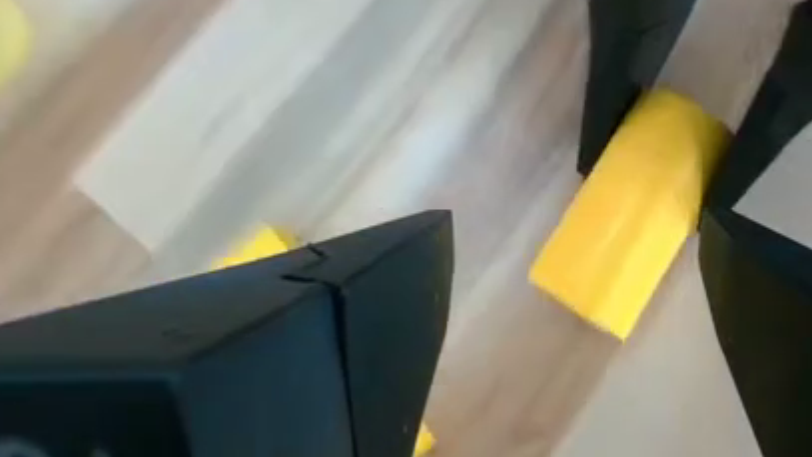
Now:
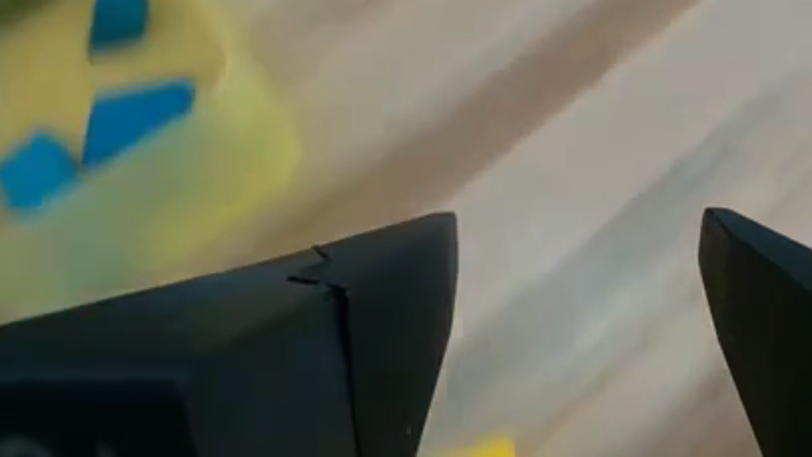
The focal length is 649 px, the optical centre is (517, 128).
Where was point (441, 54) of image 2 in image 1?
out of view
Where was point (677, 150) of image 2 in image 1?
out of view
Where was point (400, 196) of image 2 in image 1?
[147, 43]
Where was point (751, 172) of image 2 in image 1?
out of view
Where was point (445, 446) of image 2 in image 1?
[234, 253]
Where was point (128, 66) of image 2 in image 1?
out of view
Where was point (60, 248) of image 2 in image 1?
out of view
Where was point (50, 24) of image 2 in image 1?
out of view
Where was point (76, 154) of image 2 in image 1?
out of view
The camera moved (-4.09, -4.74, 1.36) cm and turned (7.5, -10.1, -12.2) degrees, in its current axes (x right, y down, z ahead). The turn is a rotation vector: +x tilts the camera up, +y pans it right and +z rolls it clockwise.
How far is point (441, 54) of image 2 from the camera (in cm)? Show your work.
In image 1: out of view, so can't triangulate
Estimated depth ≈ 26.7 cm
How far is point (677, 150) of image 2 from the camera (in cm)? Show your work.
In image 1: out of view, so can't triangulate
Estimated depth ≈ 23.2 cm
